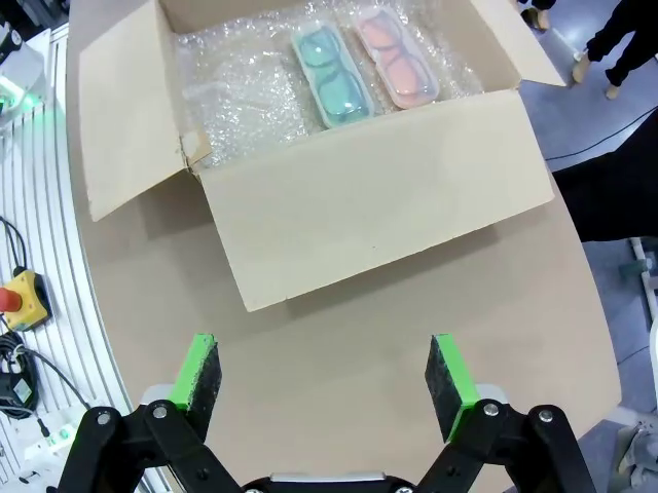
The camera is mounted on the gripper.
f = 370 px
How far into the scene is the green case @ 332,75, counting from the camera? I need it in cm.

Somewhere near 40.8 centimetres.

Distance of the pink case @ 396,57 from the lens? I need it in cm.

It's about 43.3 centimetres away.

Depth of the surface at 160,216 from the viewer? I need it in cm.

Its depth is about 39.8 centimetres.

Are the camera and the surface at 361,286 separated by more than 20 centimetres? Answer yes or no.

Yes.

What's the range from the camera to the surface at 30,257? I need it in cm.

That's 51.5 centimetres.

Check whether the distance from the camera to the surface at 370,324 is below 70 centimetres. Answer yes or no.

Yes.

